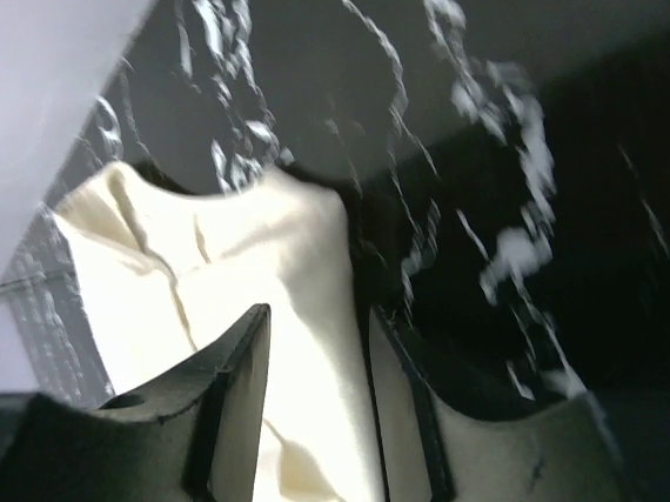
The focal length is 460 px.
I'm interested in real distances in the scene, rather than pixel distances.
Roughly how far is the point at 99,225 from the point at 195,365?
0.709 feet

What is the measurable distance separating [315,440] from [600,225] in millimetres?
124

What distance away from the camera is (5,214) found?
0.430 m

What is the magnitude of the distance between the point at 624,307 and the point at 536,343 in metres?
0.023

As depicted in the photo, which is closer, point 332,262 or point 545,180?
point 545,180

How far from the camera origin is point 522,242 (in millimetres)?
113

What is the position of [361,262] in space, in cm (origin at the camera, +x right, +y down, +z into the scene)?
(0.9, 0.4, 15.4)

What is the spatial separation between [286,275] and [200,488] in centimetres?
9.7

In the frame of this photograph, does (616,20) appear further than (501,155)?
No

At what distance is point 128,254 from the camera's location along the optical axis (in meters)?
0.261

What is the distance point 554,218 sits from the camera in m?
0.106

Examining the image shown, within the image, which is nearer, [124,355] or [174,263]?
[174,263]

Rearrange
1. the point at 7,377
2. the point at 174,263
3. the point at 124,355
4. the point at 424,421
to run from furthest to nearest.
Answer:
the point at 7,377 → the point at 124,355 → the point at 174,263 → the point at 424,421

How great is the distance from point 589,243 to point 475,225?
2.7 cm

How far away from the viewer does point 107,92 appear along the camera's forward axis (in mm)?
258

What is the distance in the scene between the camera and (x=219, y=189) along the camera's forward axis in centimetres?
20.2

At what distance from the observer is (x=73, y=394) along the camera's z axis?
0.592 m

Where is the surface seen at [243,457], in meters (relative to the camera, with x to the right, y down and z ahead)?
(-0.019, 0.044, 0.096)

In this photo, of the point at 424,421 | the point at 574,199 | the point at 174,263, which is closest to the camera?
the point at 424,421

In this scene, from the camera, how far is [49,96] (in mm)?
250

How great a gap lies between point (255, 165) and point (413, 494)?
133 millimetres

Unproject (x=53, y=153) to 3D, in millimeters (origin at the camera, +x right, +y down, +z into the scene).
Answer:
(-203, -70, 325)

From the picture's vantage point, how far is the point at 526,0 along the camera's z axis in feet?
0.321
